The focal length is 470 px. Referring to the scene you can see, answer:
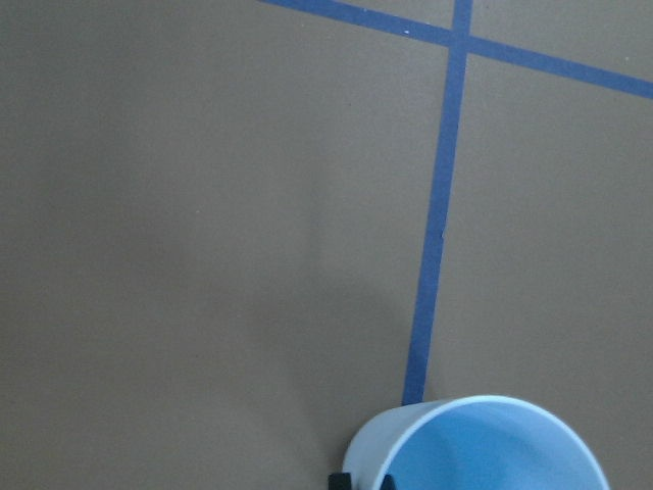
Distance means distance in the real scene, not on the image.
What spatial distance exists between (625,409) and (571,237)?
9.1 cm

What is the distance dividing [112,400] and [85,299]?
0.045 meters

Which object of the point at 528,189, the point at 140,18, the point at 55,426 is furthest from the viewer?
the point at 528,189

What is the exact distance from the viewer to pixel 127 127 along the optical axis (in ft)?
0.708

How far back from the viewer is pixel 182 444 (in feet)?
0.669

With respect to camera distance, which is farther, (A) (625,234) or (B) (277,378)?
(A) (625,234)

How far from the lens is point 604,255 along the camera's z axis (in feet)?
0.809

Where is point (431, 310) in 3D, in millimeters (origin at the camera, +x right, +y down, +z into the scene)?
(50, 31, 228)

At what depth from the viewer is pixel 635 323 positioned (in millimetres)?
245

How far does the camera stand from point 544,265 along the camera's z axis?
0.789ft

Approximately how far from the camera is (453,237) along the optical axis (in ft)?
0.770

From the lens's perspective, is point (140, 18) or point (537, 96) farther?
point (537, 96)

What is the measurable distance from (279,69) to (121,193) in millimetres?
94

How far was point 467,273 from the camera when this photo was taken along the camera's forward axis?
0.767 ft

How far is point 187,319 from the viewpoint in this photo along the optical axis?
21.0 cm

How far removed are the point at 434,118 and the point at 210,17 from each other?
0.120 m

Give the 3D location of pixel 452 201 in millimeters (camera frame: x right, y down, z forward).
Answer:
(63, -23, 237)

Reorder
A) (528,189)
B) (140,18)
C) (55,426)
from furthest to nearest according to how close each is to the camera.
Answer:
(528,189) → (140,18) → (55,426)

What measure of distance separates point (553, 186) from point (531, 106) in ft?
0.144

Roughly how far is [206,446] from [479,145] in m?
0.194

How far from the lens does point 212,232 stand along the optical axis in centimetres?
21.6

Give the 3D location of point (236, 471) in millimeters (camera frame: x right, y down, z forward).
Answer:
(-39, 98, 206)
